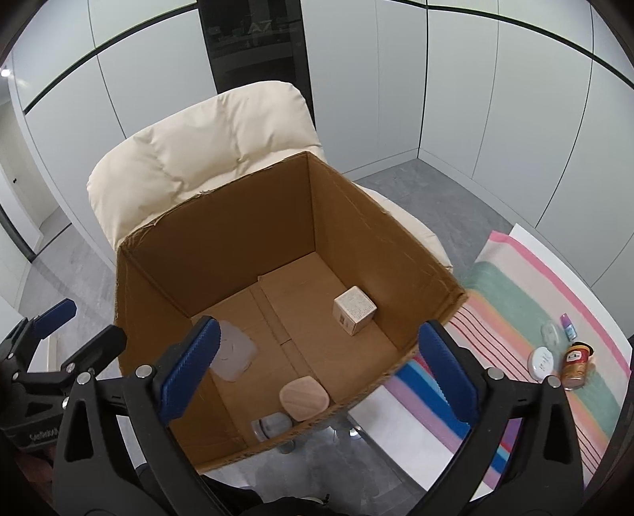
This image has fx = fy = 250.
is the surface at 391,142 nearer to camera compared to the surface at 519,185
Write 1 for yes and 0 for no.
0
I need to know: is the surface at 393,255 nearer the camera than the surface at 205,305 is? Write 1 for yes and 0 for no.
1
Tell me the distance from the viewpoint to the surface at 451,97. [m]
0.967 meters.
Give an estimate of the distance between the surface at 502,319 and the surface at 391,142. [m]
1.227 meters.
What's the camera depth reading for the surface at 511,194? [m]
0.941 meters.
